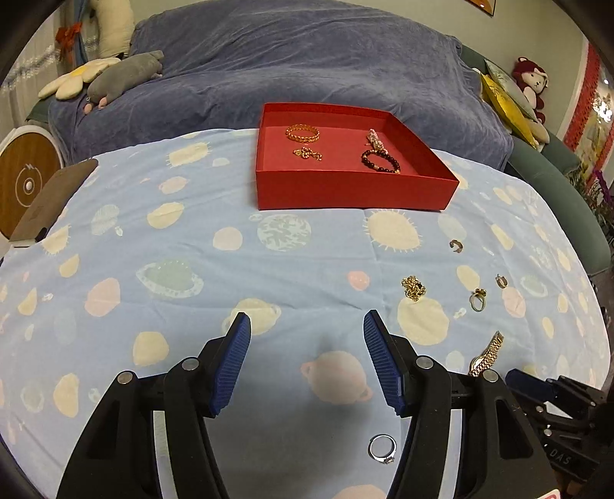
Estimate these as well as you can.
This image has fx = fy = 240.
If I'm looking through this camera, how far away is the surface at 164,97? Don't use digits.
twenty-three inches

Tell me the distance from the camera to the surface at 482,354. Don't use digits.
seven inches

closer one? the surface at 214,385 / the surface at 179,217
the surface at 214,385

